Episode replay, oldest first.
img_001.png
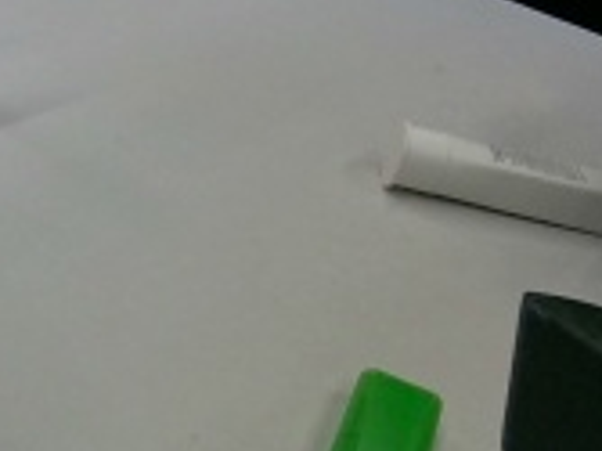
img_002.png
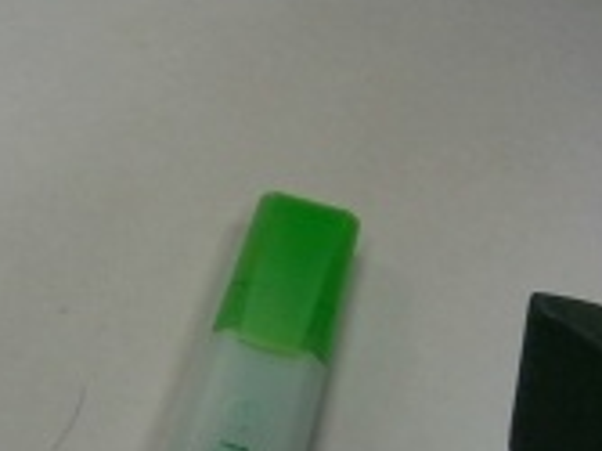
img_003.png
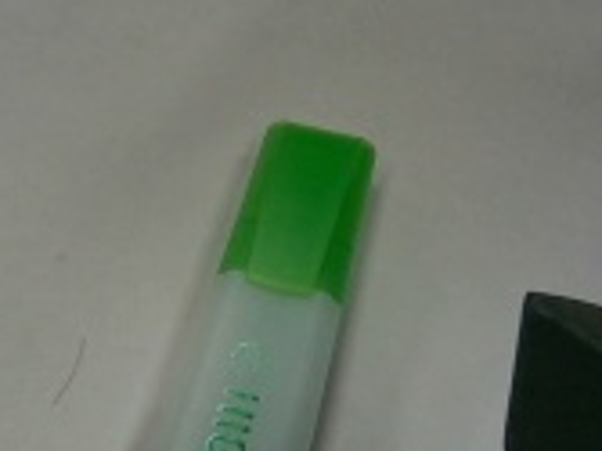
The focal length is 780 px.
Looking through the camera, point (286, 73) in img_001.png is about 39.7 cm away.
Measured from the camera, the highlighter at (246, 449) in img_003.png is 12.2 cm away.
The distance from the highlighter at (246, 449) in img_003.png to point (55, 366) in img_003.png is 4.3 cm.
